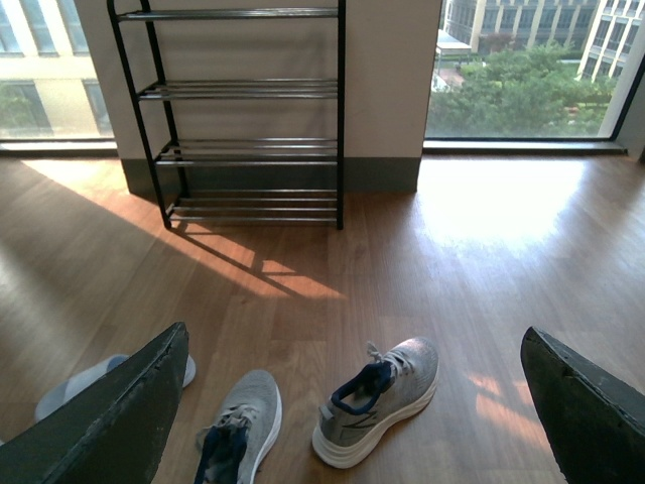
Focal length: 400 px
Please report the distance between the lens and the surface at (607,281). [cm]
About 91.0 centimetres.
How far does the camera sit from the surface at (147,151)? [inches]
About 43.0 inches.
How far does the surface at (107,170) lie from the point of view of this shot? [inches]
About 59.0 inches.
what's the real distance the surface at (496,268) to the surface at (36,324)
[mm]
About 1019 millimetres.
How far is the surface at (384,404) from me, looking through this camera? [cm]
About 55.8 centimetres.
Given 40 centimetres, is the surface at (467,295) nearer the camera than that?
No.
